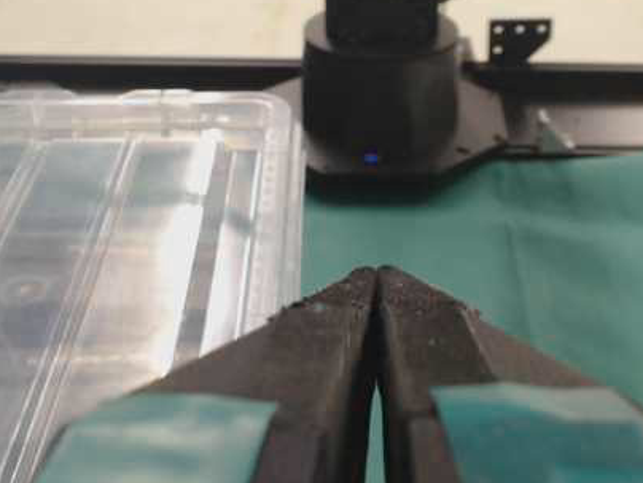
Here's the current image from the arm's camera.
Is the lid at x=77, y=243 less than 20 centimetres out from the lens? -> no
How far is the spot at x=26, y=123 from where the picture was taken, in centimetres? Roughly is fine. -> I'd say 50 centimetres.
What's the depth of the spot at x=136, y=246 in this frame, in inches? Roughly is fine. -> 20 inches from the camera.
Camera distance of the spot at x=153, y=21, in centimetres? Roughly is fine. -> 272 centimetres.
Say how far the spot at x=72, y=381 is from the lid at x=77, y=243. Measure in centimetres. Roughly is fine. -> That's roughly 11 centimetres.
